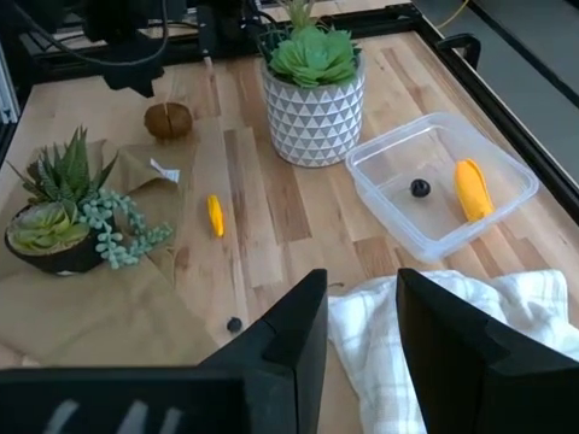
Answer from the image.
Centering the tool tip on the cloth near (524, 299) calls for a sideways translation of 179 mm to the right.
In the wrist camera image, the vertical offset of the cloth near (524, 299) from the gripper's pointing line is 153 mm down.
Projected onto the approach axis, the distance from the fingertips to the cloth near (524, 299) comes to 232 mm.
